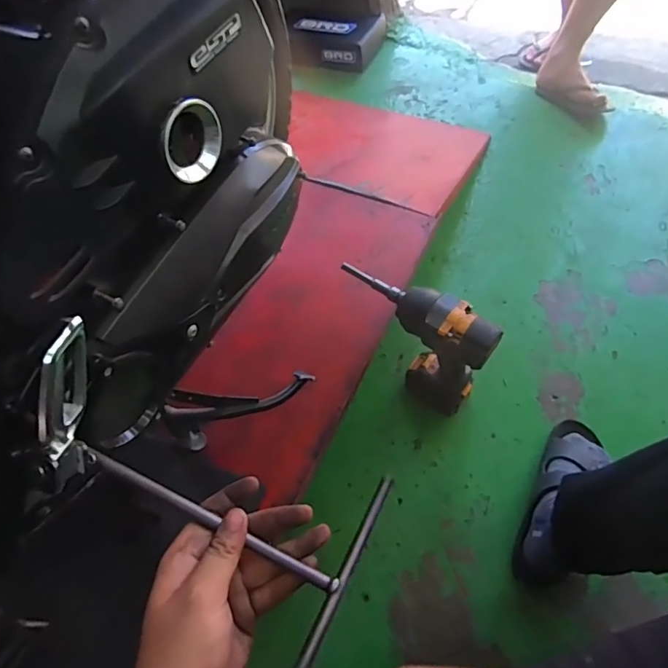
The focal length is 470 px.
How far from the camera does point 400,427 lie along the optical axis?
0.89m

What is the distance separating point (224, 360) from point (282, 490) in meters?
0.25

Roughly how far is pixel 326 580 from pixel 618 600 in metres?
0.62

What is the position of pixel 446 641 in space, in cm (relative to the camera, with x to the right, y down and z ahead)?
(17.1, 46.6, 71.8)

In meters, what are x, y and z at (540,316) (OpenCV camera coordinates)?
(0.429, -0.037, 0.964)

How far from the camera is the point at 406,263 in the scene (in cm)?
89.4

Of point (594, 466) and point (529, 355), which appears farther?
point (529, 355)

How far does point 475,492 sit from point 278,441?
0.36 metres

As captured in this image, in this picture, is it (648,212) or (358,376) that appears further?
(648,212)

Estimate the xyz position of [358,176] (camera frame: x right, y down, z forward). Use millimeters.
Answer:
(57, -354, 1061)

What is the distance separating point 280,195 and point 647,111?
4.101ft

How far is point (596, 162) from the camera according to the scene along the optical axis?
118.2cm

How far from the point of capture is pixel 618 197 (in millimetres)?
1139

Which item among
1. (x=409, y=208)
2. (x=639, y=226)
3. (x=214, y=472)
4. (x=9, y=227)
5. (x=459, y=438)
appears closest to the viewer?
(x=9, y=227)

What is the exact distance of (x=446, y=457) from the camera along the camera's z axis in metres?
0.85

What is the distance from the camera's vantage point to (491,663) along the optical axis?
0.69m

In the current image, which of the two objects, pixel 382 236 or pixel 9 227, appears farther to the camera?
pixel 382 236

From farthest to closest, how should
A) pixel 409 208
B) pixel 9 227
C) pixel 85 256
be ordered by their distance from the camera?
1. pixel 409 208
2. pixel 85 256
3. pixel 9 227

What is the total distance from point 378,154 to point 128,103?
850mm

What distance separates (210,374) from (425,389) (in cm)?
38.3

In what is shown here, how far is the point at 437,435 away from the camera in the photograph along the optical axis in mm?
873

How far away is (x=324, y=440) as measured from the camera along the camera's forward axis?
74.9cm

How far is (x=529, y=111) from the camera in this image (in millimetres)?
1309
